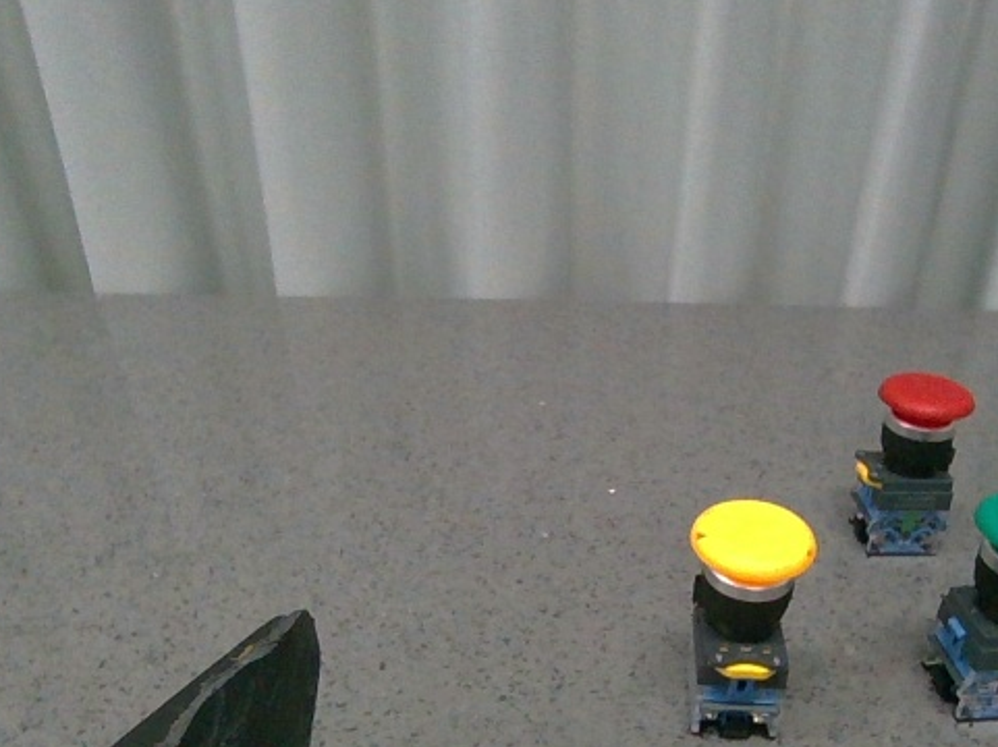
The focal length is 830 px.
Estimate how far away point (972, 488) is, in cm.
42.8
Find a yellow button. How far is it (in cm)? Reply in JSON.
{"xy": [752, 542], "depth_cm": 25.5}
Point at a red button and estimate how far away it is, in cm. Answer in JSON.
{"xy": [928, 401], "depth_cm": 33.9}
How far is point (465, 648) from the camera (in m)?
0.320
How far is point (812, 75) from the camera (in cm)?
60.5
